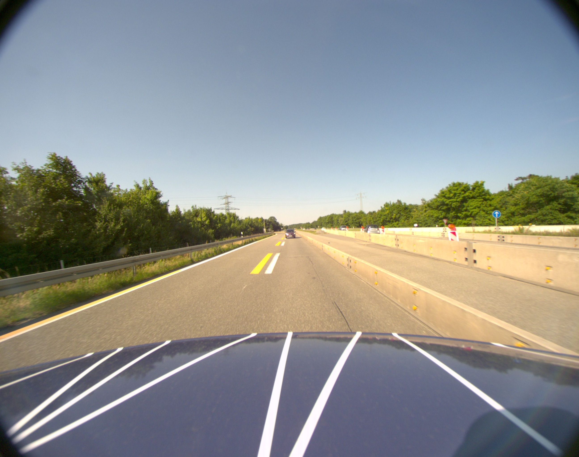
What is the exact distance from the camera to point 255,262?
10270 millimetres

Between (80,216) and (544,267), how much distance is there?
17332 mm

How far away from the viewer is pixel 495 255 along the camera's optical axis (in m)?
5.71

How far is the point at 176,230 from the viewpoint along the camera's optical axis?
20.0 m

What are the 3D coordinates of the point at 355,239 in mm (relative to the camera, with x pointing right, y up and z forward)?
(7583, -1017, 23626)

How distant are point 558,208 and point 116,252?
45.9 meters

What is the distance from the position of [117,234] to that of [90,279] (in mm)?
6823

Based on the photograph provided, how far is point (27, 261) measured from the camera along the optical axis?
21.9 feet

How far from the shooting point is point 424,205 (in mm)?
46989

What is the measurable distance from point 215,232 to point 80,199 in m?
16.4

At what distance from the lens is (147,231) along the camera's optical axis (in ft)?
40.3

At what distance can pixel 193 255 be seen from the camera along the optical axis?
456 inches

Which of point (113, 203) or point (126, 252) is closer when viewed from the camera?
point (126, 252)

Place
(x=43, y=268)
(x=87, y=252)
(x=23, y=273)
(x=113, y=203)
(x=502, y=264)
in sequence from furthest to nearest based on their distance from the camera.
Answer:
(x=113, y=203)
(x=87, y=252)
(x=43, y=268)
(x=23, y=273)
(x=502, y=264)

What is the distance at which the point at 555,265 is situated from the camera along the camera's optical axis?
4.29 meters

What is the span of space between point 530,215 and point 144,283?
144 ft

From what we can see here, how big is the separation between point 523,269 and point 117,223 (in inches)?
627

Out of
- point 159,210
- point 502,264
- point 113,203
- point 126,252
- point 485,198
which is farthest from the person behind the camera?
point 485,198

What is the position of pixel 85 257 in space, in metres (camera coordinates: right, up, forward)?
(-8.68, -1.14, 8.59)

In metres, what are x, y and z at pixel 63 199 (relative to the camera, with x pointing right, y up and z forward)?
(-11.00, 1.51, 9.86)

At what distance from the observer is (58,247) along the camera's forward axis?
7.49 m

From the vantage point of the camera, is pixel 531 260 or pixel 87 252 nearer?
pixel 531 260

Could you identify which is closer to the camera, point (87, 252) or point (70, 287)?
point (70, 287)
